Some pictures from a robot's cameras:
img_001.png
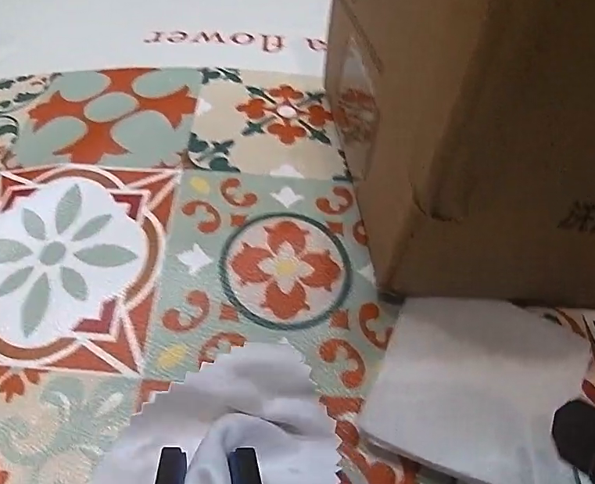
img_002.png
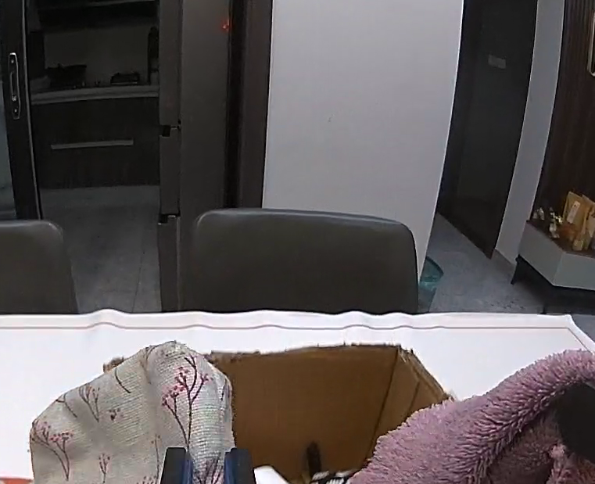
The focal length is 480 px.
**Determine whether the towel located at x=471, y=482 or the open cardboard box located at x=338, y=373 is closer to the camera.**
The towel sits closer.

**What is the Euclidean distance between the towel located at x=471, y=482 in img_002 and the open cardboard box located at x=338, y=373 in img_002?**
Estimated: 24.7 cm.

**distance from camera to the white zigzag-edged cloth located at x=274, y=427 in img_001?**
Its depth is about 12.8 cm.

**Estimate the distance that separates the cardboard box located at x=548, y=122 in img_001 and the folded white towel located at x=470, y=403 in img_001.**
I'd say 9.7 cm.

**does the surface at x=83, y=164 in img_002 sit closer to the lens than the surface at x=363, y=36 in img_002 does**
No.

